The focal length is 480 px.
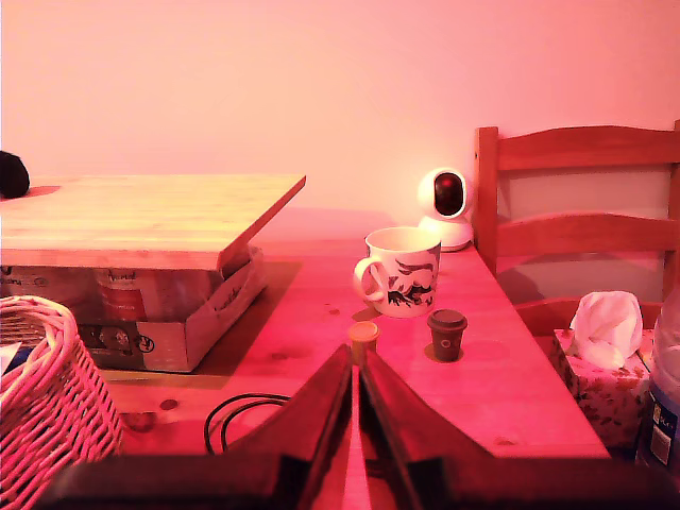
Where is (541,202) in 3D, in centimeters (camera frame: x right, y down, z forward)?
(32.8, -8.9, 81.7)

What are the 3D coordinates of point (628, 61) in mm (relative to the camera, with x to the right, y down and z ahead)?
(430, -296, 740)

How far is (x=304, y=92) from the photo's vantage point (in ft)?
2.477

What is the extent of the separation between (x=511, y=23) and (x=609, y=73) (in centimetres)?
17.2

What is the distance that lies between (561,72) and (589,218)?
0.764 ft

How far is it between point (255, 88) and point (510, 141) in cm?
40.9

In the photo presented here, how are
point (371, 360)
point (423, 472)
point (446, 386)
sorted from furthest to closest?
1. point (446, 386)
2. point (371, 360)
3. point (423, 472)

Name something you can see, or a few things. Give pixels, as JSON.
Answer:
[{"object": "light-wood plank", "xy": [138, 213]}, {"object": "tissue box", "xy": [606, 360]}, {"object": "chair", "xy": [579, 213]}]

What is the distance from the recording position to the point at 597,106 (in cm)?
76.5

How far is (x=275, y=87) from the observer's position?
75.1 centimetres

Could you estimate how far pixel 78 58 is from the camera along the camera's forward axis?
73.8cm

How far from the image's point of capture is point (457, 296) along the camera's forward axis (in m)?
0.576

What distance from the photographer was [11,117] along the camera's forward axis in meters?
0.770

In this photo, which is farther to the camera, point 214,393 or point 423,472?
point 214,393

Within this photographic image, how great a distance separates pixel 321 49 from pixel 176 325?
488 mm

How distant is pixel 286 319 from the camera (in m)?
0.544

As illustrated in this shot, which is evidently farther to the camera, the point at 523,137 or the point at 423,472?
the point at 523,137

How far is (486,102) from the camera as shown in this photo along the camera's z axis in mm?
766
